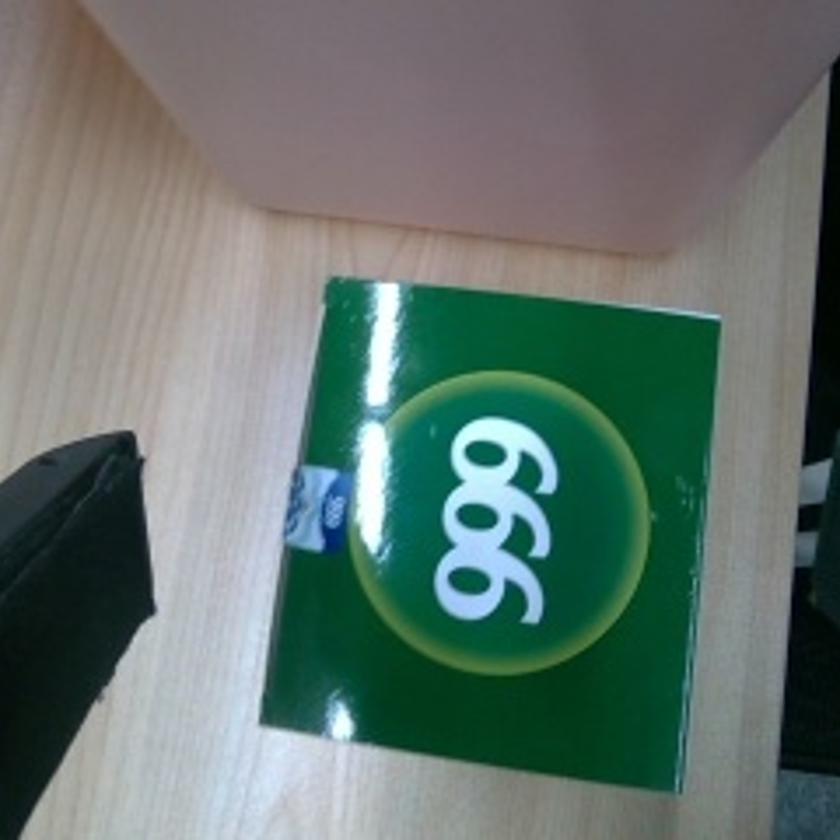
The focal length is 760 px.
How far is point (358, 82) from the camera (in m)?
0.160
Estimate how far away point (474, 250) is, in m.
0.227
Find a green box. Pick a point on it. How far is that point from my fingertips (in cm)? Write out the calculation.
Where the fingertips would meet: pixel (467, 470), depth ~ 11.4 cm
Green box: pixel (498, 519), depth ~ 13.8 cm
Ahead = object depth - fingertip depth = 13.8 - 11.4 = 2.4 cm
Right of the fingertips ~ 0.8 cm
Down from the fingertips ~ 1.1 cm
Total distance = sqrt(ahead**2 + right**2 + down**2) = sqrt(2.4**2 + 0.8**2 + 1.1**2) = 2.8 cm
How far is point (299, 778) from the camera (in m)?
0.208
